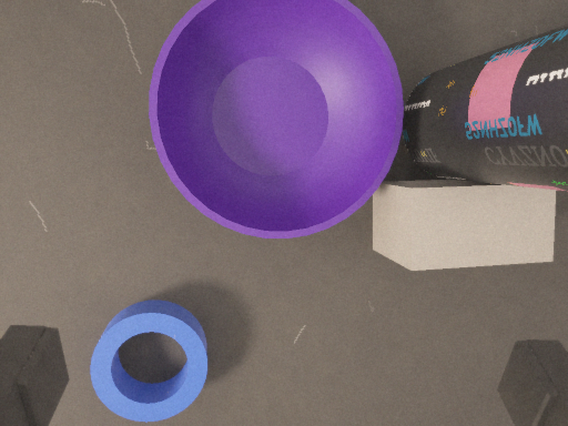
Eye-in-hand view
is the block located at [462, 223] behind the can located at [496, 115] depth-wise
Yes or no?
yes
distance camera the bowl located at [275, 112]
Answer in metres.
0.222
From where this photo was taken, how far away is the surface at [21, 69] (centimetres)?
20.6
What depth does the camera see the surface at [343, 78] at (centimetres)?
21.8
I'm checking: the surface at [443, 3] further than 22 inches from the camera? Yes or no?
no
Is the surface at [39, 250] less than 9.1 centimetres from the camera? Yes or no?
no
